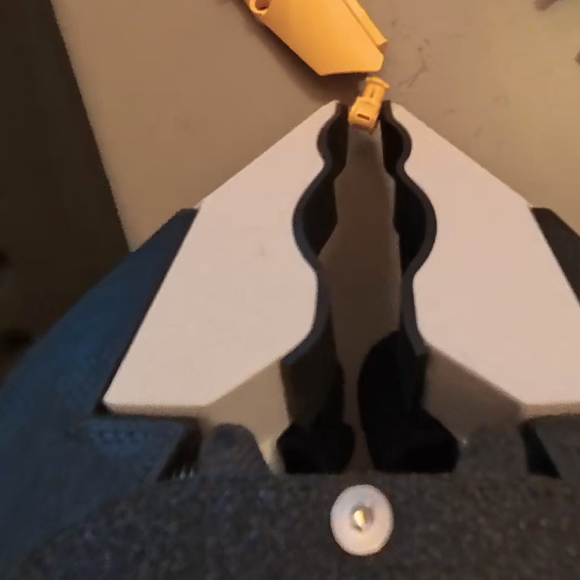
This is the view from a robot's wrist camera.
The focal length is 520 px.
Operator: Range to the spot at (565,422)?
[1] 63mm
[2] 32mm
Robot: 1
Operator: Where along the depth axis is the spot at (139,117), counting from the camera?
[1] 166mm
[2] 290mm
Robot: 1
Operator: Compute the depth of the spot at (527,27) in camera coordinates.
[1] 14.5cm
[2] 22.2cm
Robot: 1
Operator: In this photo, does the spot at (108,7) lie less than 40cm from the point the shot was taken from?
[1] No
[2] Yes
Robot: 2
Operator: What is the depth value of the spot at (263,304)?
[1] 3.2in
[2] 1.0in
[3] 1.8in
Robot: 1
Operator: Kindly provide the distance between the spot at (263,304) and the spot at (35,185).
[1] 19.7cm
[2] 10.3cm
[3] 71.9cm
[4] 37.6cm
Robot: 2
